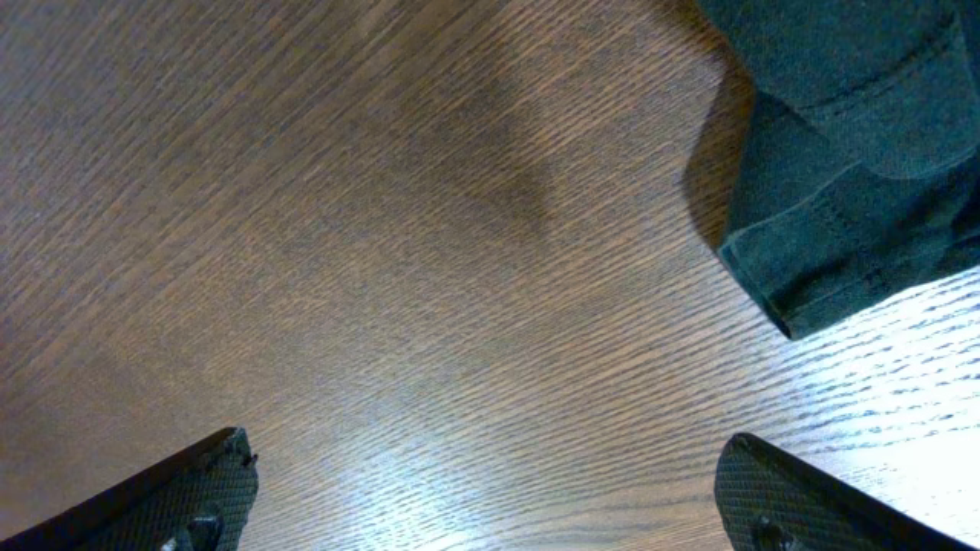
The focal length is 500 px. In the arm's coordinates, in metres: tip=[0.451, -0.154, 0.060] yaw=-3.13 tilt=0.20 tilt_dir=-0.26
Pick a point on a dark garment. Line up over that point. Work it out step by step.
Dark garment: pixel (852, 228)
Spot straight below the gripper: (526, 310)
Gap right in the picture ≈ 0.081 m
Gap up in the picture ≈ 0.033 m
Picture right, in the arm's axes = (cos(yaw), sin(yaw)) = (cos(-3.13), sin(-3.13)) = (-1.000, -0.012)
Picture up, in the arm's axes = (-sin(yaw), cos(yaw)) = (0.012, -1.000)
Move = gap right × picture right + gap up × picture up = 0.081 × (-1.000, -0.012) + 0.033 × (0.012, -1.000) = (-0.081, -0.034) m
Goal = tip + move = (0.451, -0.154) + (-0.081, -0.034) = (0.370, -0.188) m
Distance to move = √((-0.081)² + (-0.034)²) = 0.088 m
Lined up before the move (within 0.02 m)? 0.088 ≥ 0.02, so no
